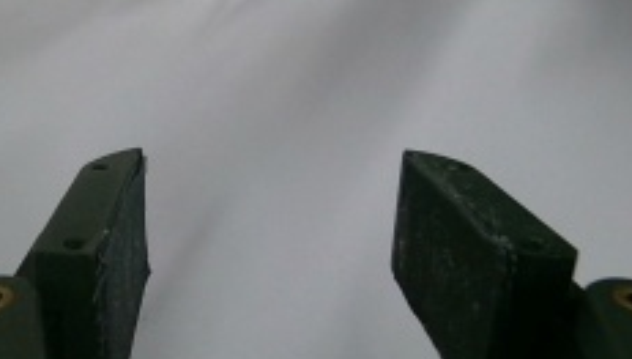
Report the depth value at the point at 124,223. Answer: 3.5 in.
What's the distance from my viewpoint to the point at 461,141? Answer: Somewhere near 8.5 in.
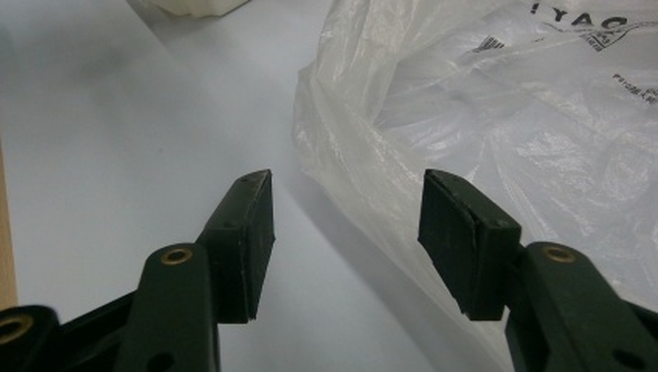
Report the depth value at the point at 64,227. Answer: 8.0 in.
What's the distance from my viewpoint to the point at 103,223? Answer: Somewhere near 7.9 in.
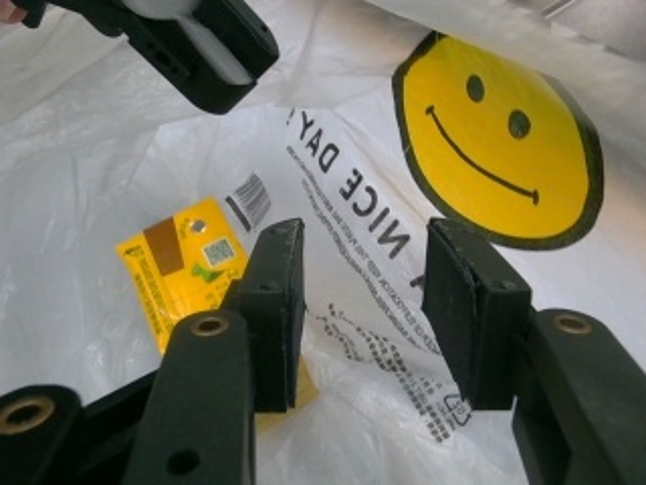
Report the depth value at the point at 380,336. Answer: 9.4 in.
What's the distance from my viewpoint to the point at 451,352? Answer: Somewhere near 3.4 in.
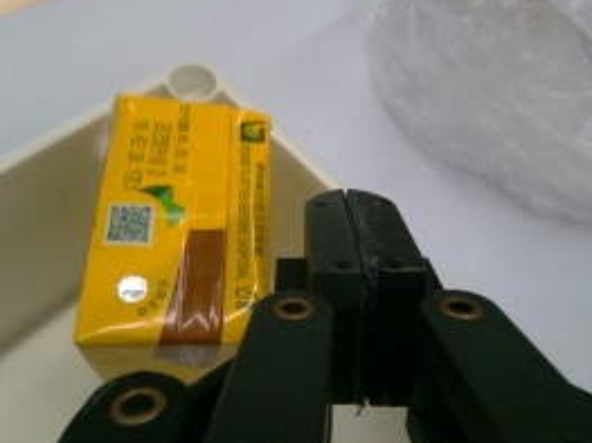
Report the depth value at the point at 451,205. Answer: 10.4 in.
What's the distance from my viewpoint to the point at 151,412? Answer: Somewhere near 2.3 in.
